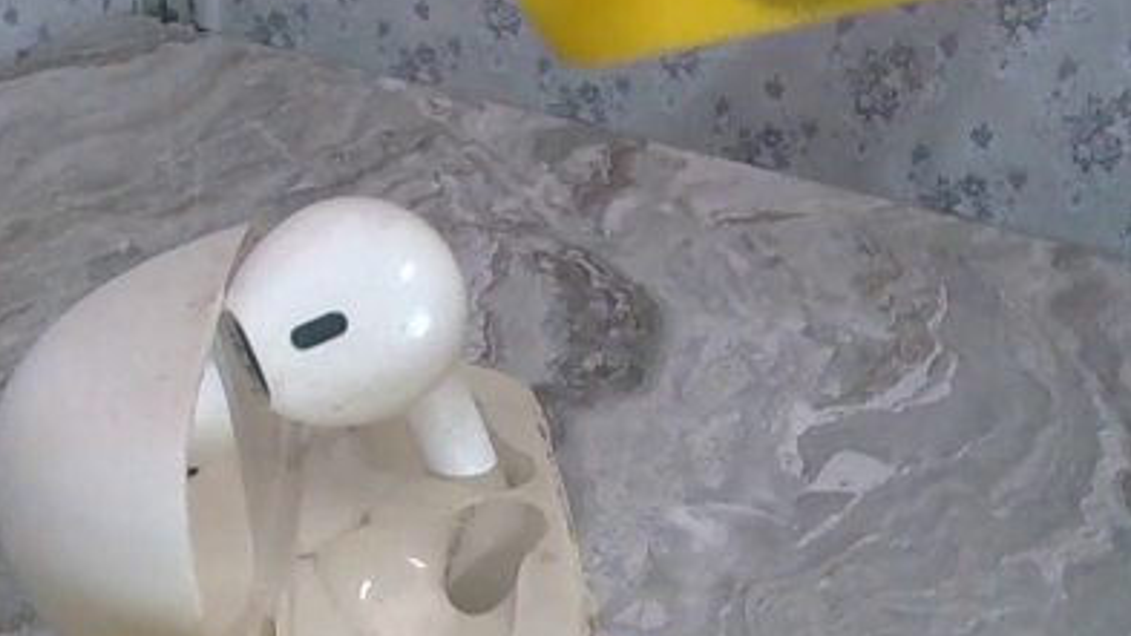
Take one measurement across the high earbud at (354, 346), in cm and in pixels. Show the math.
Real span ≈ 1.5 cm
Edges: (248, 366), (463, 327)
Apparent span = sqrt((463 - 248)^2 + (366 - 327)^2) = 219 px
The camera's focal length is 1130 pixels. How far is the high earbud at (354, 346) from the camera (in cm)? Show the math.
Depth = focal length * real span / apparent span = 1130 * 1.5 / 219 = 7.7 cm
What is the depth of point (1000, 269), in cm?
53.2
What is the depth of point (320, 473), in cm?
8.7
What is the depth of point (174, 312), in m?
0.07
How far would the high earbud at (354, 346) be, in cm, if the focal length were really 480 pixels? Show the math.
Depth = focal length * real span / apparent span = 480 * 1.5 / 219 = 3.3 cm
